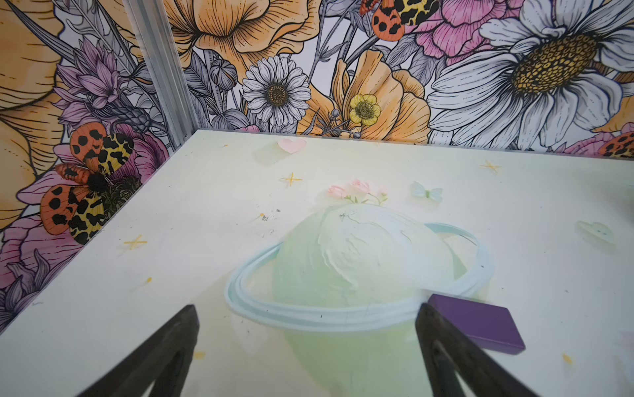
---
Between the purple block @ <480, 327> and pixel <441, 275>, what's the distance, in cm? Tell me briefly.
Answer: About 5.1 centimeters apart.
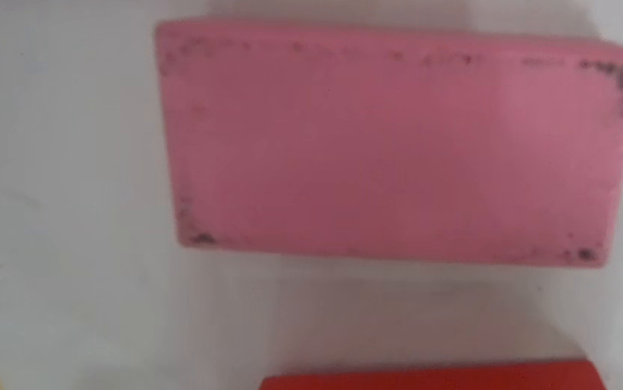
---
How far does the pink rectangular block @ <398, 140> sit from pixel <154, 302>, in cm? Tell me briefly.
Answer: That's roughly 5.8 centimeters.
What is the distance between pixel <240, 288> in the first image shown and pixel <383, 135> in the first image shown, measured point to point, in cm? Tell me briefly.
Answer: I'd say 36.3 centimeters.
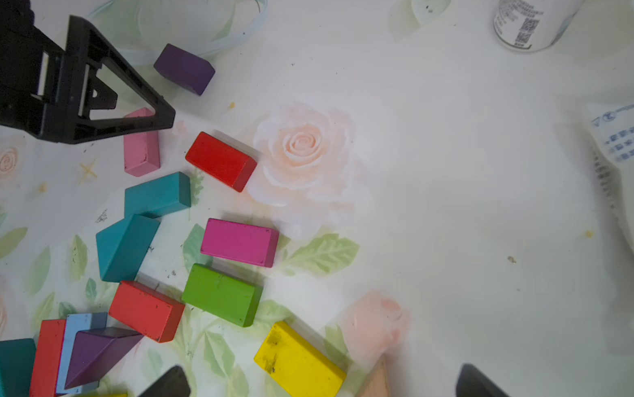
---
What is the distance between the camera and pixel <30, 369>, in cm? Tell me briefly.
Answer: Approximately 24.3 centimeters.
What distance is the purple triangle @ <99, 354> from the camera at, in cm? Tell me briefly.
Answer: 20.9 centimeters or so.
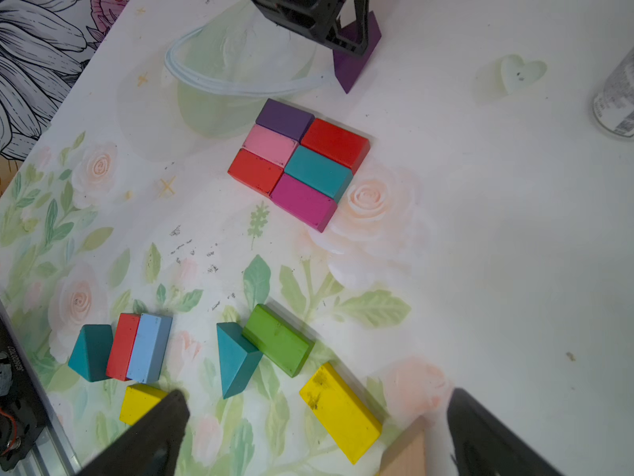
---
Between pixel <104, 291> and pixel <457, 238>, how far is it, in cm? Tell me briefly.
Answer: My estimate is 38.8 centimeters.
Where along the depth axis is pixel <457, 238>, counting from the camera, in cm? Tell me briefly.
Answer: I'd say 21.3 centimeters.
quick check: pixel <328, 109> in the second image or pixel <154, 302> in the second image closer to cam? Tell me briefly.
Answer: Should be pixel <328, 109> in the second image.
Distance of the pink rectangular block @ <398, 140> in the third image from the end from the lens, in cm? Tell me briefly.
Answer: About 6.5 centimeters from the camera.
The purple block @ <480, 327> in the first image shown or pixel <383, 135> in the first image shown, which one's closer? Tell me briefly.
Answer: The closer one is the purple block @ <480, 327> in the first image shown.
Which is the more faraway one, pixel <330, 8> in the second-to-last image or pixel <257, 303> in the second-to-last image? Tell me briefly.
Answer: I think pixel <330, 8> in the second-to-last image.
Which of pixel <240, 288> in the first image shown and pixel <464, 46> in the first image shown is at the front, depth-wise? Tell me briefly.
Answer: Pixel <240, 288> in the first image shown is closest.
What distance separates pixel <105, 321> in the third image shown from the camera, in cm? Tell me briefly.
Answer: Estimated at 24.6 centimeters.
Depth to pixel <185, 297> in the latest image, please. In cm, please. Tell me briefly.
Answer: The depth is 28.0 centimeters.
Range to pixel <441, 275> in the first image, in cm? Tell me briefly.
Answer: 22.2 centimeters.
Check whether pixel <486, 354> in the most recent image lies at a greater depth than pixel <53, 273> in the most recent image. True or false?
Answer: False.
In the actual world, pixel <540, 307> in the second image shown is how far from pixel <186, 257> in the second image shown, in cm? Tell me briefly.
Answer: Close to 6.3 centimeters.
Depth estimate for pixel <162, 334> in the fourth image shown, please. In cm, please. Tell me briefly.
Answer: Approximately 26.6 centimeters.
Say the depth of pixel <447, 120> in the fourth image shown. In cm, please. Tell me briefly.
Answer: About 23.9 centimeters from the camera.
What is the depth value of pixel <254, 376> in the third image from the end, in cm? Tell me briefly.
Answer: Depth: 10.2 centimeters.
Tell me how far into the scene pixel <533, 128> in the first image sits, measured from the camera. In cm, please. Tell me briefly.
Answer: That's 40.2 centimeters.
